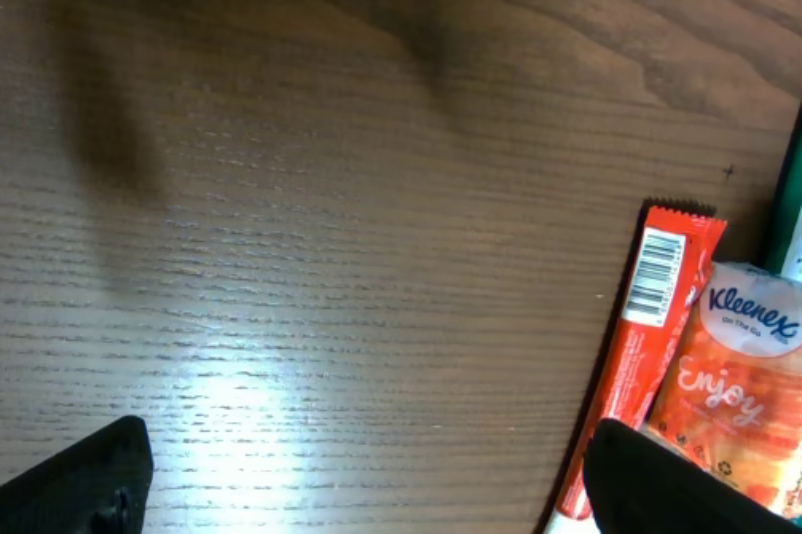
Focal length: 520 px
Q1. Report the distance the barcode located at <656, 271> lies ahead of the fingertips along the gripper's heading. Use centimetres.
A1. Approximately 8.9 cm.

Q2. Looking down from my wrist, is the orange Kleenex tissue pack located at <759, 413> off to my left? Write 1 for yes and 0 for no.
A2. 0

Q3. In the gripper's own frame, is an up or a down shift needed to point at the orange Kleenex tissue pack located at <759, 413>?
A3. You'd move down.

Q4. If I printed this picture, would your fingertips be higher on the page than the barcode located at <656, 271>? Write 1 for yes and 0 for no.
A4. 0.

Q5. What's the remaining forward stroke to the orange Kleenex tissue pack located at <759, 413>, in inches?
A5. Estimated 2.3 in.

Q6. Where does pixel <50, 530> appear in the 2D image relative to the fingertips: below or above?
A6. Pixel <50, 530> appears below the fingertips in the 2D image.

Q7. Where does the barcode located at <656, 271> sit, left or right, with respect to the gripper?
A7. Confirmed: right.

